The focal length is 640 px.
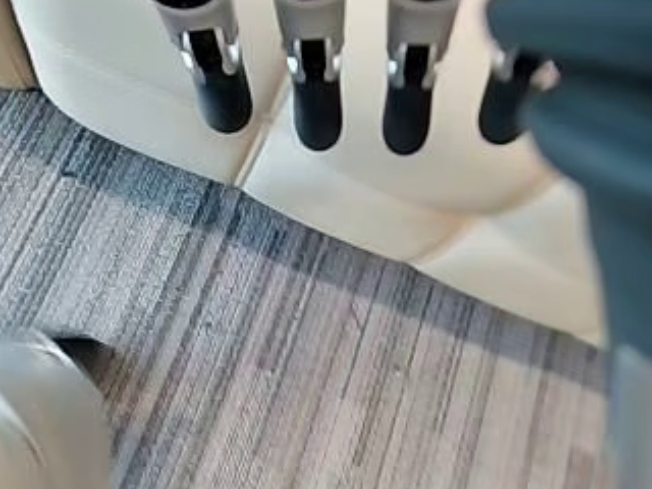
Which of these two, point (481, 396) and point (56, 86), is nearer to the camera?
point (56, 86)

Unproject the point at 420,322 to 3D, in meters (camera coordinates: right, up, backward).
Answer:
(0.103, -0.085, -0.678)

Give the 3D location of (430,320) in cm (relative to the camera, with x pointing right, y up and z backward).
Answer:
(11.4, -8.3, -68.0)

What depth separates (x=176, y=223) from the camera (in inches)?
26.06

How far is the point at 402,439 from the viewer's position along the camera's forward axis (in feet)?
2.13

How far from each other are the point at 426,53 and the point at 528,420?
60.8 cm

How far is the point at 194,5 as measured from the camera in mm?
141

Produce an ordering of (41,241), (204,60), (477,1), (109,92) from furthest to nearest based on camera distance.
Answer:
(41,241)
(109,92)
(477,1)
(204,60)

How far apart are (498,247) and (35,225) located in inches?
16.93

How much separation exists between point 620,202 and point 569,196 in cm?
37.4

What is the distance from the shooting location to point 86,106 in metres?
0.56

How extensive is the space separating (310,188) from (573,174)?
0.51m

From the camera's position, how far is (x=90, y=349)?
0.63 metres

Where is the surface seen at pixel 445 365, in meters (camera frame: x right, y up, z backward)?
(0.128, -0.131, -0.673)

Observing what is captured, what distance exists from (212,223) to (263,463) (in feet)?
0.79

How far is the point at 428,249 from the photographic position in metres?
0.58

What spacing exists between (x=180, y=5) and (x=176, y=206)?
1.767ft

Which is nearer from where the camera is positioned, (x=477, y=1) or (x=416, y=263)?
(x=477, y=1)

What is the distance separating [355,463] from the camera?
2.096 ft

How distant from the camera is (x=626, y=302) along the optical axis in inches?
2.36

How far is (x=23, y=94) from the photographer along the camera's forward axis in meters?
0.67

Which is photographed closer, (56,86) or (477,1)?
(477,1)

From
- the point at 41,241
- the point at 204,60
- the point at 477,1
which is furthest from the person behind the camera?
the point at 41,241
